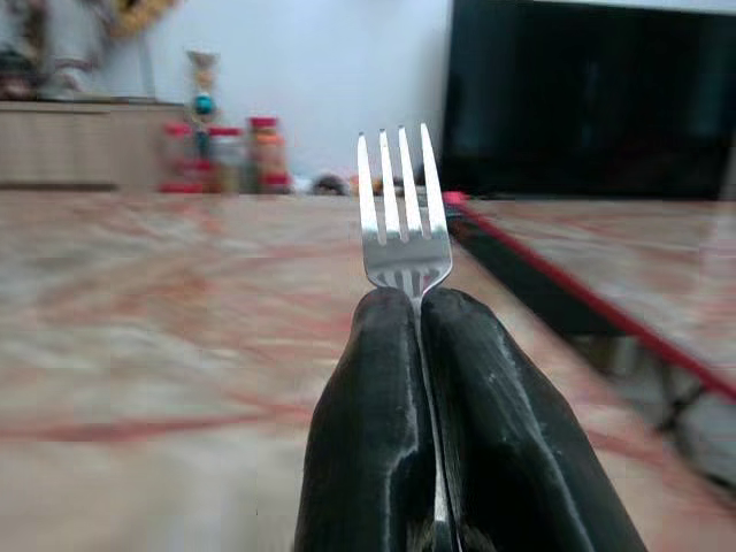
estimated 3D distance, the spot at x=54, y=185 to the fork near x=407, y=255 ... 109.6 cm
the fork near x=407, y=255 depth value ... 12.0 cm
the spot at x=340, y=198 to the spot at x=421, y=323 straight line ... 80.6 cm
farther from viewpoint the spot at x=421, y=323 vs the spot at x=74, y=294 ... the spot at x=74, y=294
